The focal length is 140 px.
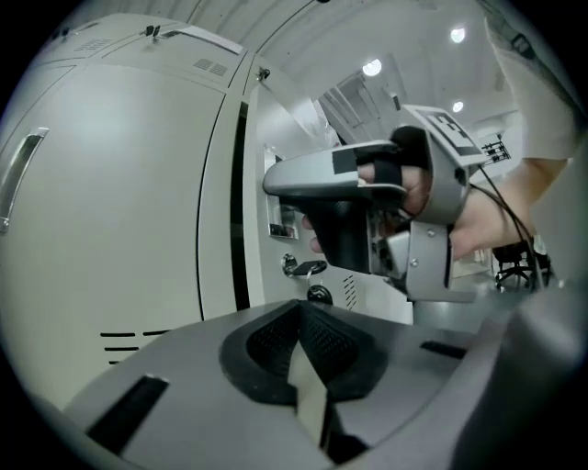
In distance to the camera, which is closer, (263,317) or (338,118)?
(263,317)

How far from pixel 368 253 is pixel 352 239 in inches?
0.91

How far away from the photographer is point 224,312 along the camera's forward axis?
10.1 centimetres

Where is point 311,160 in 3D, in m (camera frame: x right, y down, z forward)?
(0.013, -0.060, 0.104)

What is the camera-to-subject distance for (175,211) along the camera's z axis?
9.3 cm

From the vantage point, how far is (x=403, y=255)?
0.094 metres

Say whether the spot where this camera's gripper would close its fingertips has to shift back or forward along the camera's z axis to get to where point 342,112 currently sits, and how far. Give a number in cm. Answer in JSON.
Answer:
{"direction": "forward", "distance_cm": 306.3}

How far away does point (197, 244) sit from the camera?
0.333ft

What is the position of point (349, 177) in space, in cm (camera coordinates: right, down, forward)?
(4.0, -4.2, 9.6)

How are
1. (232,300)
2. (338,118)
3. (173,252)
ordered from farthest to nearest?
(338,118)
(232,300)
(173,252)

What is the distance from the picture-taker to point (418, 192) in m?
0.092

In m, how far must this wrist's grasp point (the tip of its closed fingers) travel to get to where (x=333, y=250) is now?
0.053

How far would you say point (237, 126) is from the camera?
0.525ft

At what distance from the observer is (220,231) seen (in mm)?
118

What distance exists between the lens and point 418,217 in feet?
0.308

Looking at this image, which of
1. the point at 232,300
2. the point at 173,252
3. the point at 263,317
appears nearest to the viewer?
the point at 263,317

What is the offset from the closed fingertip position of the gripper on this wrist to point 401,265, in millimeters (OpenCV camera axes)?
(77, -28, -16)

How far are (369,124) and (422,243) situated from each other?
566.2 cm

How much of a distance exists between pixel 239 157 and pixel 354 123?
522.5cm

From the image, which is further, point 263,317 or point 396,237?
point 396,237

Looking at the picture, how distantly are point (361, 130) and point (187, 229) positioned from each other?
5671 millimetres

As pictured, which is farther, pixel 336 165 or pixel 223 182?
pixel 223 182

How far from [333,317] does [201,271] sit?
0.103 meters

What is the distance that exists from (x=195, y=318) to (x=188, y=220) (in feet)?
0.262

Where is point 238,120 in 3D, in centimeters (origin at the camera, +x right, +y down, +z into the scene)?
(-8.5, -16.9, 16.3)

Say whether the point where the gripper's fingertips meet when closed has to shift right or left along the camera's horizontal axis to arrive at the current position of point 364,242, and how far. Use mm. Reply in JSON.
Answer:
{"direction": "right", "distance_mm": 60}

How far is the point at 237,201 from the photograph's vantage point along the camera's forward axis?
0.453 ft
